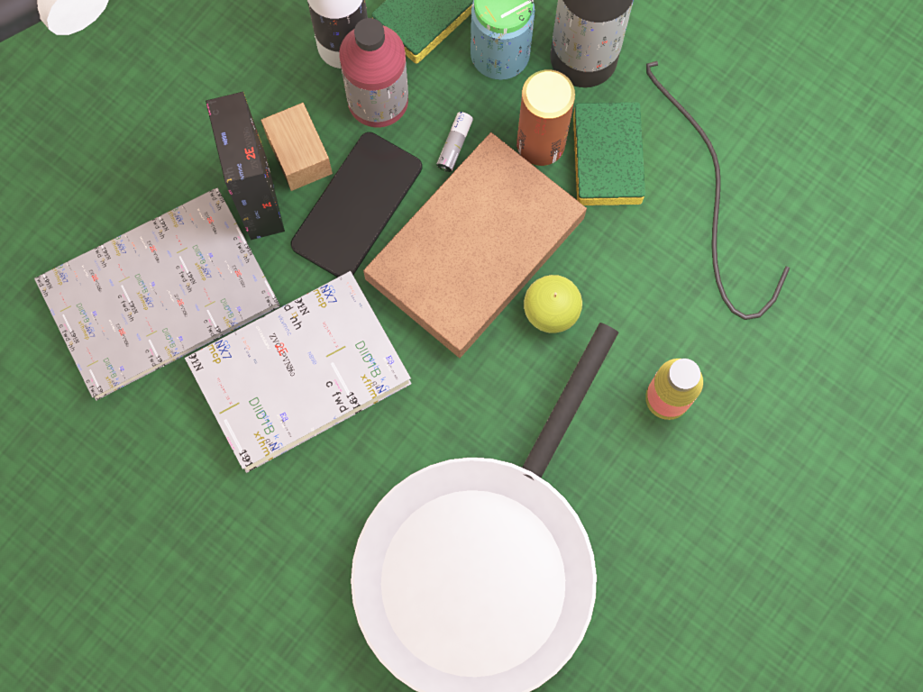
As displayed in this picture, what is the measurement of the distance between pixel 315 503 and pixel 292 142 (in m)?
0.382

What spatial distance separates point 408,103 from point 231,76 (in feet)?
0.658

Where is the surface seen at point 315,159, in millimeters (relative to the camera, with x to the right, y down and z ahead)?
(-154, -197, 1431)

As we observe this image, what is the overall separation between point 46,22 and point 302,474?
530mm

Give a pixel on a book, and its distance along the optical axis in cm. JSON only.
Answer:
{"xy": [297, 371], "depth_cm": 139.2}

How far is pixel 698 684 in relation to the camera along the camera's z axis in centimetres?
134.1

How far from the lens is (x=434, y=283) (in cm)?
140.9

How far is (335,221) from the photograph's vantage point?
1453 mm

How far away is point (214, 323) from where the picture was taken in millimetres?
1416

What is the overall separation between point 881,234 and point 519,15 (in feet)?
1.497

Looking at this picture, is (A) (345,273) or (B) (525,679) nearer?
(B) (525,679)

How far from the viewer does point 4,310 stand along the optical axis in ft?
4.707

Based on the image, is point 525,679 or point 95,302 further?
point 95,302

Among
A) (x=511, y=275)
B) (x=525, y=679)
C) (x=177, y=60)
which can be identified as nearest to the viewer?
(x=525, y=679)

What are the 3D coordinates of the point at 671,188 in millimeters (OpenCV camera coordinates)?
(230, -172, 1472)

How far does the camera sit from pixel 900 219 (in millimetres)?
1464

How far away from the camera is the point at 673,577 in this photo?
1.367 meters

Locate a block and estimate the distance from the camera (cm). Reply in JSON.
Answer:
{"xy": [297, 146], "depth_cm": 143.5}

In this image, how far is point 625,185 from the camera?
1444 millimetres
